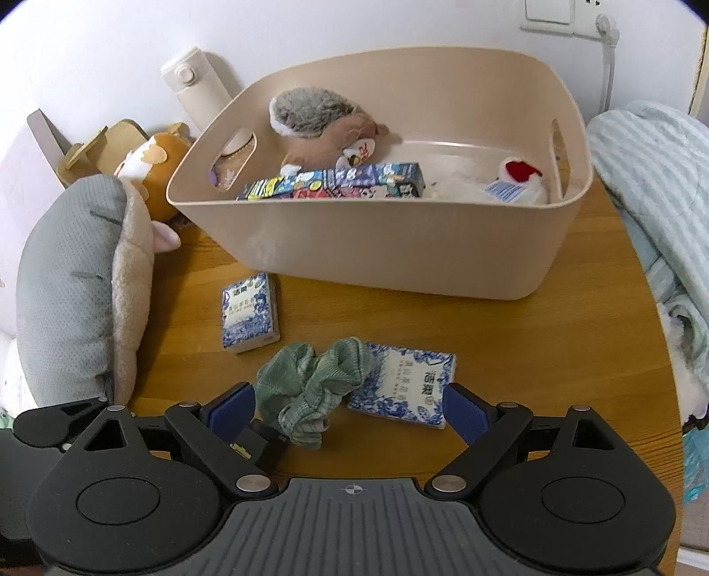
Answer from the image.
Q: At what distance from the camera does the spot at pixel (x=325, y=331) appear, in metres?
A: 0.250 m.
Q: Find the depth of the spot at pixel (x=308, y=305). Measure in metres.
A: The spot at pixel (x=308, y=305) sits about 0.262 m away.
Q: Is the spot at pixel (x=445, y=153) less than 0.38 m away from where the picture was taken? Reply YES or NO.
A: YES
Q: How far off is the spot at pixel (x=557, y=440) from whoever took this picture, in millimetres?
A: I'd say 67 mm.
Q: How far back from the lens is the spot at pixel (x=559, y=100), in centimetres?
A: Maybe 17.4 cm.
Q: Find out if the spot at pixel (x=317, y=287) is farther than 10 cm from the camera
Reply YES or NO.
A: YES
